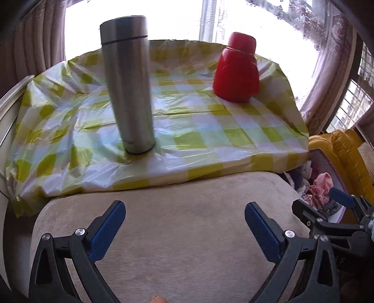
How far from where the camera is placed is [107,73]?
13.9cm

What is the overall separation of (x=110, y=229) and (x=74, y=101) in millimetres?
532

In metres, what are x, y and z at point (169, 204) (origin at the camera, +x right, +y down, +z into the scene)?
(-0.020, 0.057, 0.184)

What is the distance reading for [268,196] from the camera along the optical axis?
181 millimetres

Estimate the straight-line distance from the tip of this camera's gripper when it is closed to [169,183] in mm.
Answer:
84

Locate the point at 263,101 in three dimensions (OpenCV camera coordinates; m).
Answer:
(0.279, -0.212, 0.424)

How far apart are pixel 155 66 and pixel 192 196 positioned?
23.58 inches

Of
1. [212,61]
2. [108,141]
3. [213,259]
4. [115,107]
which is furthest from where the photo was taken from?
[212,61]

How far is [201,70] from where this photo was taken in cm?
54.6

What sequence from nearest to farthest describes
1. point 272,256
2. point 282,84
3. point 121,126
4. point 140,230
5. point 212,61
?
1. point 272,256
2. point 140,230
3. point 121,126
4. point 282,84
5. point 212,61

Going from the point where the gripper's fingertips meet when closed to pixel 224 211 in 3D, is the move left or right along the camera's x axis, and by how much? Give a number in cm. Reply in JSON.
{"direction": "right", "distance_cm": 5.1}

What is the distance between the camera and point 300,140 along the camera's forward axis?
0.312m

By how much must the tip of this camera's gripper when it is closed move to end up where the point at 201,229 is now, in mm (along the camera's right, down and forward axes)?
(20, 46, 26)

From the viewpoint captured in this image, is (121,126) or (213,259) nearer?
(213,259)

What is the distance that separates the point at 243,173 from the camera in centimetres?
22.5

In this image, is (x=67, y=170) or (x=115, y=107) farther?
(x=67, y=170)

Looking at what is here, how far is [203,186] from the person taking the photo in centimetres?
20.4

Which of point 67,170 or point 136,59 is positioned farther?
point 67,170

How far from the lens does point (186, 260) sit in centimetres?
12.2

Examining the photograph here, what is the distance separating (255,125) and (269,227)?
0.327 metres

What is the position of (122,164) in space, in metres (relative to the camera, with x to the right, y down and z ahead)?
(-0.105, 0.006, 0.231)

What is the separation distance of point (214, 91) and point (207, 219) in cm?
40.7

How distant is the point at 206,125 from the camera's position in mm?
316

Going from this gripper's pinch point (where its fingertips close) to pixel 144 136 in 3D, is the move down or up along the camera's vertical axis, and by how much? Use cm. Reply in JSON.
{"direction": "up", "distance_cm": 7.5}

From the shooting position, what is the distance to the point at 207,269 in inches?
4.47

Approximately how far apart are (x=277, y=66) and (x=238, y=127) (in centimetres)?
32.6

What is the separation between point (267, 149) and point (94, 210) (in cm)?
34.2
